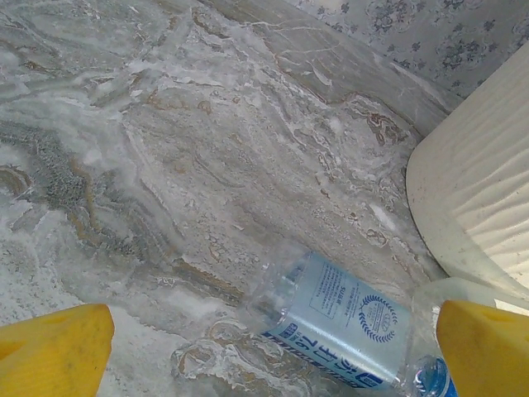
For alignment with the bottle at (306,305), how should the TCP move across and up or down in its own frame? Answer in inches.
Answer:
0.8 in to the right, then 2.6 in down
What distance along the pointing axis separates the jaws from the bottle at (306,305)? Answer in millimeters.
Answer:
76 mm
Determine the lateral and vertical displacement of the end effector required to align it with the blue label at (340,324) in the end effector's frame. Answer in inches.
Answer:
1.6 in to the right, then 3.1 in down
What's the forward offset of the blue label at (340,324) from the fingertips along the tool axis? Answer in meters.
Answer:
0.073 m
